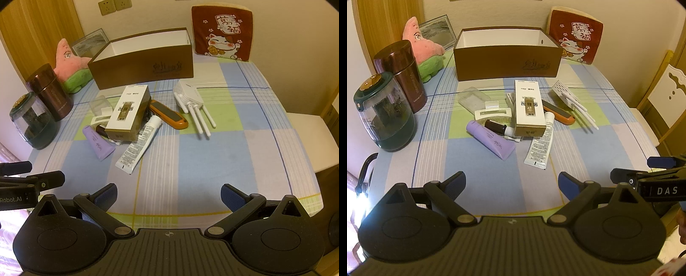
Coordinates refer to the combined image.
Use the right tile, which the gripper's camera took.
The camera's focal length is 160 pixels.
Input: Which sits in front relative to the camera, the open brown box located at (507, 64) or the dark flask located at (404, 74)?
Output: That would be the dark flask.
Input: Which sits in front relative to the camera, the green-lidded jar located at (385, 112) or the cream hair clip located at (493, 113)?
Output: That would be the green-lidded jar.
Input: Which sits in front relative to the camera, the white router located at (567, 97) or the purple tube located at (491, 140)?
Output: That would be the purple tube.
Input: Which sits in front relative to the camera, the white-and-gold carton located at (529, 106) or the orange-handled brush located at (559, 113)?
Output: That would be the white-and-gold carton.
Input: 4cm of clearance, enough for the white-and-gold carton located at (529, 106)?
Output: No
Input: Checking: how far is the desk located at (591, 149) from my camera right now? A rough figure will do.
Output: The camera is 34cm from the desk located at (591, 149).
